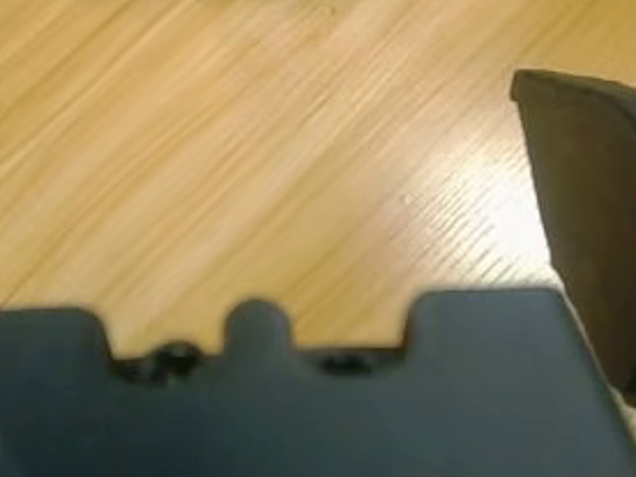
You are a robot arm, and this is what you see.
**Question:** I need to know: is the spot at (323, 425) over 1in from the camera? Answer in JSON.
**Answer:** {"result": true}

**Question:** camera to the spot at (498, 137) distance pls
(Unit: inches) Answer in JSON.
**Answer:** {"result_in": 11.8}

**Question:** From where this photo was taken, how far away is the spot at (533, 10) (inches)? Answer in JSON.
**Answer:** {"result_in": 12.2}

